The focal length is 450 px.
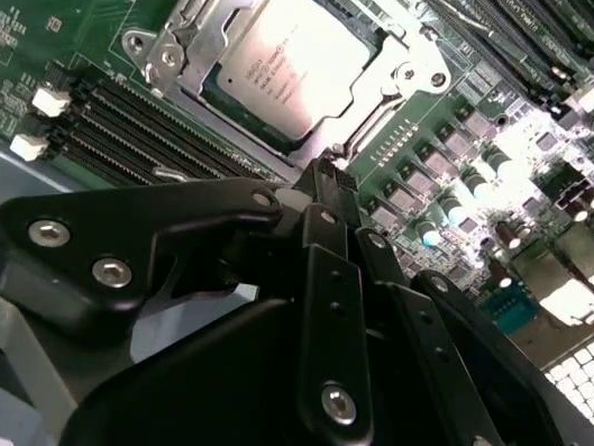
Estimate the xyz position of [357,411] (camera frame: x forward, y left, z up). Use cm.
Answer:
(6.6, -0.9, -2.8)

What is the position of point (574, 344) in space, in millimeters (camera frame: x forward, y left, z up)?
(191, -118, -52)

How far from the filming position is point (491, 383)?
9.9cm

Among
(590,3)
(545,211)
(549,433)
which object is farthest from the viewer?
(545,211)

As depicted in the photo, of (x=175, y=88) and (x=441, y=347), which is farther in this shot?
(x=175, y=88)

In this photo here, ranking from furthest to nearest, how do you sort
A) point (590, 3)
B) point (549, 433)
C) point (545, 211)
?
point (545, 211)
point (590, 3)
point (549, 433)

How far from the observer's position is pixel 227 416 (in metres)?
0.064

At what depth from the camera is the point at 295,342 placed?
0.076m

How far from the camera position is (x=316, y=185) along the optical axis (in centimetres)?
14.0

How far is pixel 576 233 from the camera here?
19.5cm

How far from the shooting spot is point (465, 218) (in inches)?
7.31

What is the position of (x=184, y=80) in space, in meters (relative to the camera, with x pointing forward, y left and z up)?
(0.152, 0.039, 0.049)

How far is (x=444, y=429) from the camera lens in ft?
0.227

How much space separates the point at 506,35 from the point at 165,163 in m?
0.134

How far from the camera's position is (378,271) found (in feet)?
0.374

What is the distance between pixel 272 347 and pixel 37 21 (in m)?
0.141

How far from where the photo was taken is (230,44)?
0.146 metres

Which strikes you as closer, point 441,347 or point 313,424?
point 313,424

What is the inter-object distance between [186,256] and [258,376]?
36 millimetres

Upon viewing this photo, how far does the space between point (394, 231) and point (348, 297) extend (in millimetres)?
113

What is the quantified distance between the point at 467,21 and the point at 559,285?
111 mm

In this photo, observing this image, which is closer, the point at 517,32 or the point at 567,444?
the point at 567,444

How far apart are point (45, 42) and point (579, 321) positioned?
0.774 feet
